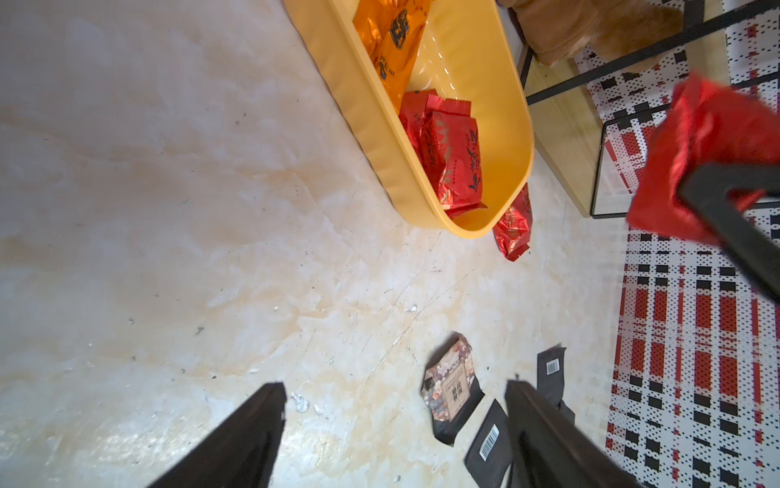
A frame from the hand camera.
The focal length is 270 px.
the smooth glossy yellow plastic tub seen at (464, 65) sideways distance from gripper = 3in to the right
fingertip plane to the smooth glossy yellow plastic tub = 10in
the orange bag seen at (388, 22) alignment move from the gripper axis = 0in to the left and 5in up
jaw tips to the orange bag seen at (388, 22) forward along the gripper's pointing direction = 9in
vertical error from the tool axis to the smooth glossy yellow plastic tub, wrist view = 4in up
